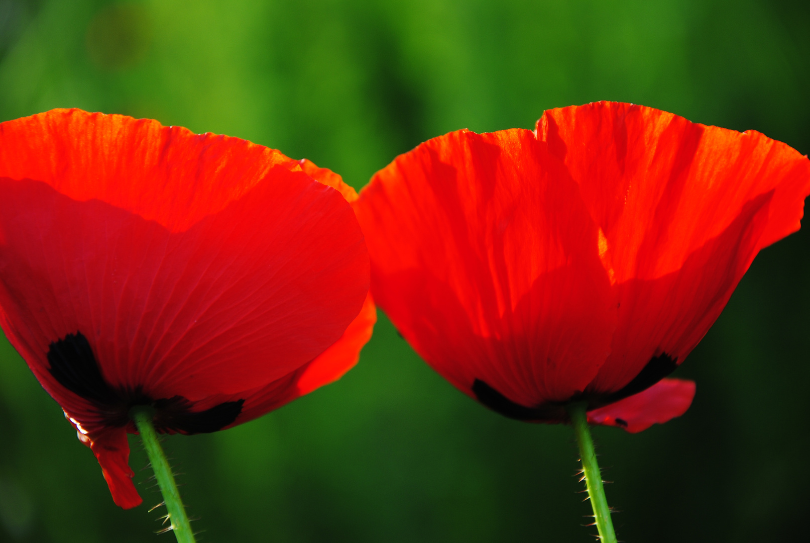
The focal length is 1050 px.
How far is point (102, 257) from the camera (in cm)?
13.6
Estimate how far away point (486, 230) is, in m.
0.14
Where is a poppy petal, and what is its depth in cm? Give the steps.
Position in the image: (490, 266)
Edges: (412, 152), (577, 392)
Apparent size = √((577 − 412)² + (392 − 152)²) = 291 px
Actual size ≈ 4.0 cm
Distance = focal length × actual size ÷ apparent size = 1050 × 4.0 ÷ 291 = 14.4 cm
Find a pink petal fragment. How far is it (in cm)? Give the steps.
Position in the image: (647, 406)
Edges: (588, 422), (694, 391)
Apparent size = √((694 − 588)² + (422 − 391)²) = 110 px
Actual size ≈ 1.8 cm
Distance = focal length × actual size ÷ apparent size = 1050 × 1.8 ÷ 110 = 17.2 cm
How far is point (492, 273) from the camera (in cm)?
14.5
